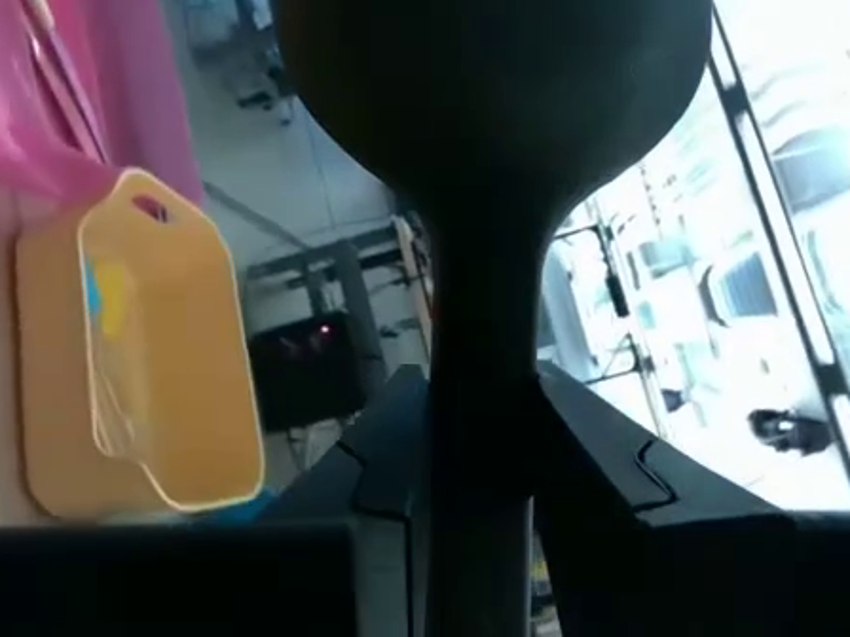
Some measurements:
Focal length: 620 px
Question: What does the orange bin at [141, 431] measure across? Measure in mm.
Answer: I'd say 150 mm.

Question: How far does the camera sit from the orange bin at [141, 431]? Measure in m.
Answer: 0.430 m from the camera.

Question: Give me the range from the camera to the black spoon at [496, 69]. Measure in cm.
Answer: Estimated at 8.5 cm.

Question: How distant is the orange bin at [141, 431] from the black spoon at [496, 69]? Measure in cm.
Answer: Straight line: 42.4 cm.

